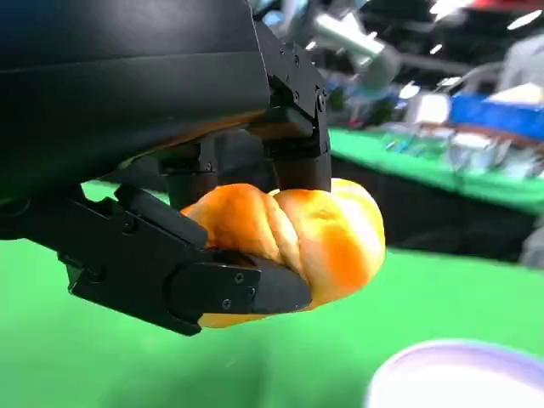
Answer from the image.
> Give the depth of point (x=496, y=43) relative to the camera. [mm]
Somewhere near 4064 mm.
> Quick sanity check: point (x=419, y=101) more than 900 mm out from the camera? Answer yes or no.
yes
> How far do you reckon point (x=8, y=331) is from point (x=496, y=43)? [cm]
Around 524 cm, point to point.
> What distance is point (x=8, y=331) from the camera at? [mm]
212 mm.
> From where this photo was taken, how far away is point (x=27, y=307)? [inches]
9 in from the camera.
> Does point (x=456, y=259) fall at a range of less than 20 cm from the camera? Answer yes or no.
no
